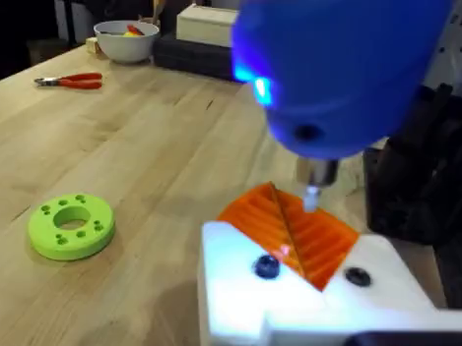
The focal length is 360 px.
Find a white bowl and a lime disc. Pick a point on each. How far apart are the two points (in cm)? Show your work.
White bowl: at (126, 40), depth ≈ 79.1 cm
Lime disc: at (71, 225), depth ≈ 39.5 cm
Difference in the image plane ≈ 35.8 cm
Depth difference = 79.1 - 39.5 = 39.6 cm
Distance = √(difference in the image plane² + depth difference²) = √(35.8² + 39.6²) = 53.4 cm
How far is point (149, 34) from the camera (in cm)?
81.1
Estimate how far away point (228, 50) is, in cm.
78.4
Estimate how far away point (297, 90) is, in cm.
7.8
